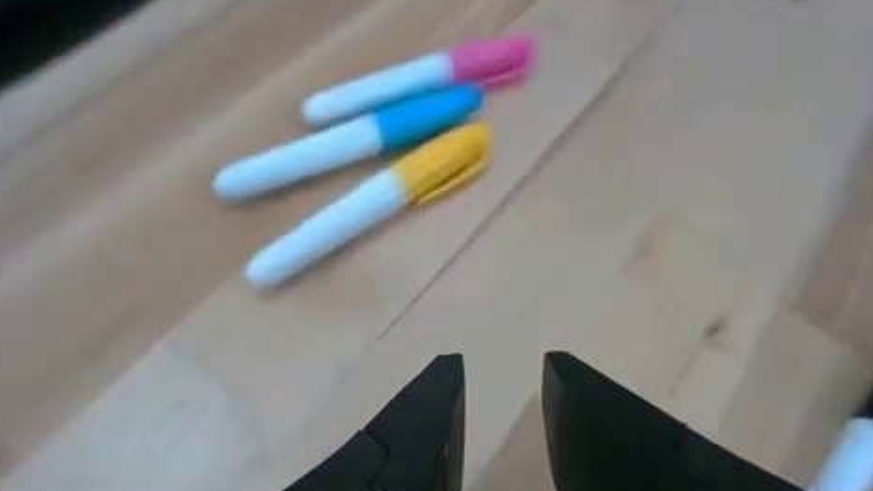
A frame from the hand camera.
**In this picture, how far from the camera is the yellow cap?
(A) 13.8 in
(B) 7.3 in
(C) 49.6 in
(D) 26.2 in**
B

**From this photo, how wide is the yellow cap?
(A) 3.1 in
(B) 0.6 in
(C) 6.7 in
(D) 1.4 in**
B

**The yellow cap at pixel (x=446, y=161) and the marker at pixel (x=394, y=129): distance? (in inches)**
0.8 in.

